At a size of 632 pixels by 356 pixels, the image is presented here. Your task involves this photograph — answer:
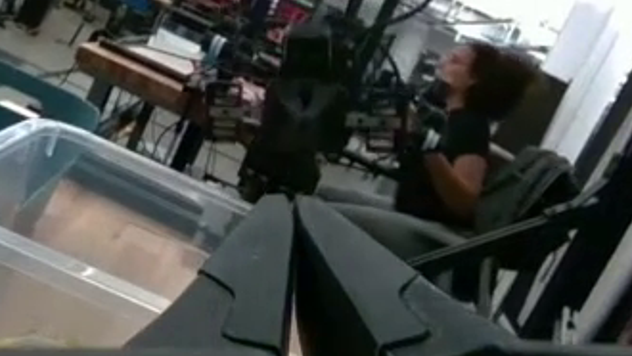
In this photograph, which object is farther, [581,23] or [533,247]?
[581,23]

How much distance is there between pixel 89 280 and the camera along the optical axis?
233 millimetres

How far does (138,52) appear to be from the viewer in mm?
1889

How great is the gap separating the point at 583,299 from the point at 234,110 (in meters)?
1.189

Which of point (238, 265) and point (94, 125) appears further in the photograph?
point (94, 125)

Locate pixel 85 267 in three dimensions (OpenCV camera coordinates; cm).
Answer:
(-9.1, 3.5, 23.9)

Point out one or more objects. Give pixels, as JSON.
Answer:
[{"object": "person", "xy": [464, 125]}]

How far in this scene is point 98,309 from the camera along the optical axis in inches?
9.30

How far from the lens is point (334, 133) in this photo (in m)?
0.659

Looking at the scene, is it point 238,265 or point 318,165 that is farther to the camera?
point 318,165

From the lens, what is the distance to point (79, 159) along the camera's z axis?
1.306 feet

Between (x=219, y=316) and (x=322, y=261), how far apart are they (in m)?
0.021

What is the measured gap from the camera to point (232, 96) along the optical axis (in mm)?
1842

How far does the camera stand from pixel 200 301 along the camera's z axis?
2.68 inches

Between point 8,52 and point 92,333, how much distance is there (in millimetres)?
4834

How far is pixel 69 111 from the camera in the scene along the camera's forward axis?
1.924 feet

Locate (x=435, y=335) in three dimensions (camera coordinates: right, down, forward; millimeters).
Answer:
(11, 15, 64)
